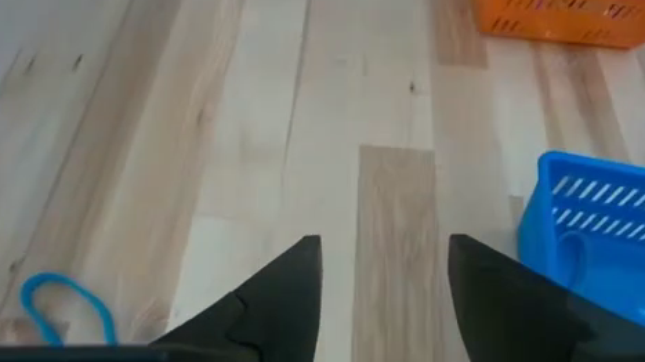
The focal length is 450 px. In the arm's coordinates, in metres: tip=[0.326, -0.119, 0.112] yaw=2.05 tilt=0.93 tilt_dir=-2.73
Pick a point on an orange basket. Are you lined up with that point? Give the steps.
Orange basket: pixel (529, 8)
Spot straight below the gripper: (346, 355)
Gap right in the image ≈ 0.120 m
Gap up in the image ≈ 0.216 m
Image right, in the arm's axes = (cos(yaw), sin(yaw)) = (cos(2.05), sin(2.05)) = (-0.461, 0.887)
Image up, in the arm's axes = (-sin(yaw), cos(yaw)) = (-0.887, -0.461)
Move = gap right * image right + gap up * image up = 0.120 * (-0.461, 0.887) + 0.216 * (-0.887, -0.461) = (-0.247, 0.007) m
Target = tip + move = (0.326, -0.119) + (-0.247, 0.007) = (0.079, -0.112) m
Distance to move = sqrt((-0.247)^2 + 0.007^2) = 0.247 m
Lined up (within 0.02 m)? 0.247 >= 0.02, so no
